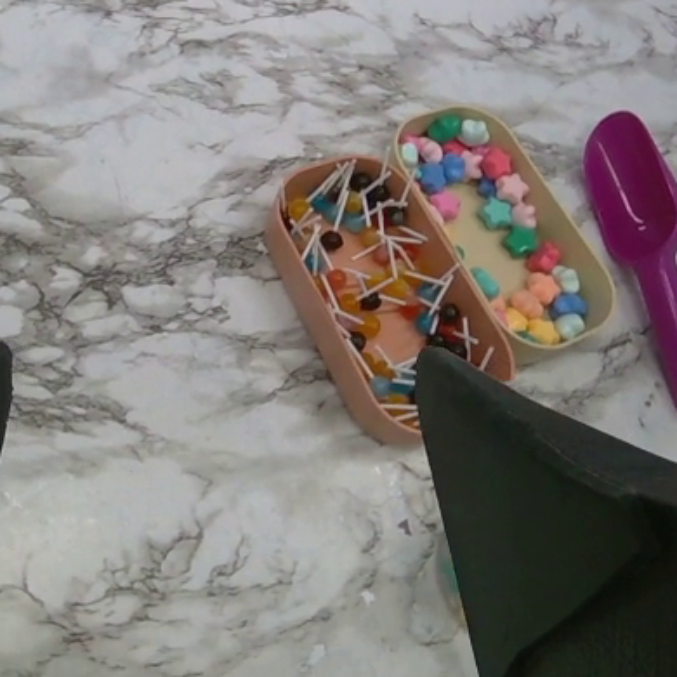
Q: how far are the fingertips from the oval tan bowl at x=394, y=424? 0.259 m.
